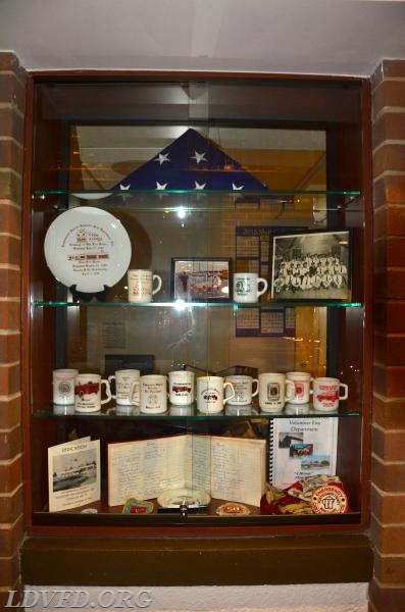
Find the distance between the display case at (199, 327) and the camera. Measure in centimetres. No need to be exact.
Approx. 167 cm
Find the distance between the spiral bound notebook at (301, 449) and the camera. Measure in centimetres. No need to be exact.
Approx. 174 cm
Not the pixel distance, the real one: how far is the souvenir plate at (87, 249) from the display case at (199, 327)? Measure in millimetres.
Approx. 403 mm
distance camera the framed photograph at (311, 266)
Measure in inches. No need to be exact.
Approx. 66 in
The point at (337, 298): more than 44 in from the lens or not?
Yes
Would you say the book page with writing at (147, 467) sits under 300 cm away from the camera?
Yes
